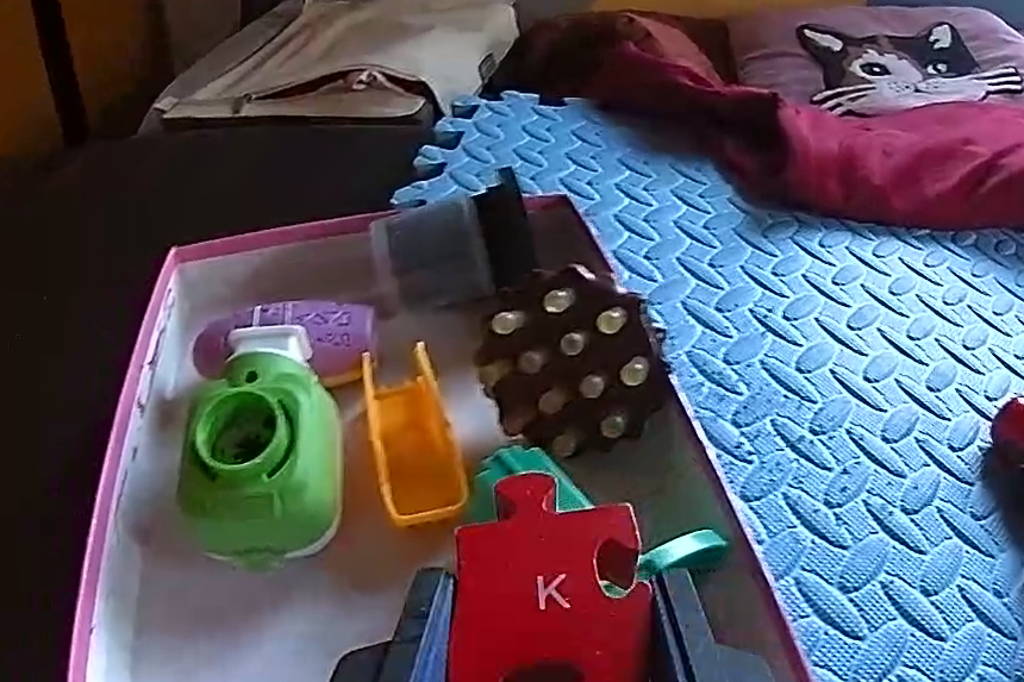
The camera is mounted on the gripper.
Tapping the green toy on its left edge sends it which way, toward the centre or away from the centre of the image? toward the centre
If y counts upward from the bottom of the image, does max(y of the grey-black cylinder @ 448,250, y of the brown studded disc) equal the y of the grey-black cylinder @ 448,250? yes
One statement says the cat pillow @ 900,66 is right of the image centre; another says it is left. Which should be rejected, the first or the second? the second
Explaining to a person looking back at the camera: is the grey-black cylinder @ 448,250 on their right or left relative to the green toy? left
